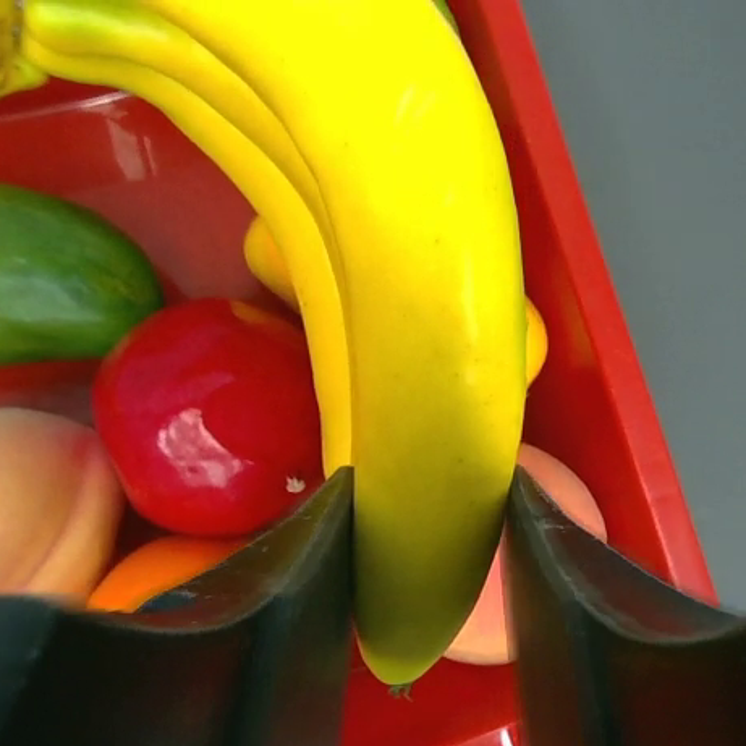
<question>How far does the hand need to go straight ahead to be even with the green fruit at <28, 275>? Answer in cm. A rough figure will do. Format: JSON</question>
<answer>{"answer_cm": 7}</answer>
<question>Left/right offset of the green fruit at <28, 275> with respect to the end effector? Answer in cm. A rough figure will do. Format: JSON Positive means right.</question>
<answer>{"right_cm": -13}</answer>
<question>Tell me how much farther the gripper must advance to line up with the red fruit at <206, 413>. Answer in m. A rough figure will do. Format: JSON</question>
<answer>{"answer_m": 0.03}</answer>
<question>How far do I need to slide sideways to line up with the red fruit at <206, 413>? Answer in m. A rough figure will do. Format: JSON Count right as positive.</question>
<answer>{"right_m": -0.07}</answer>
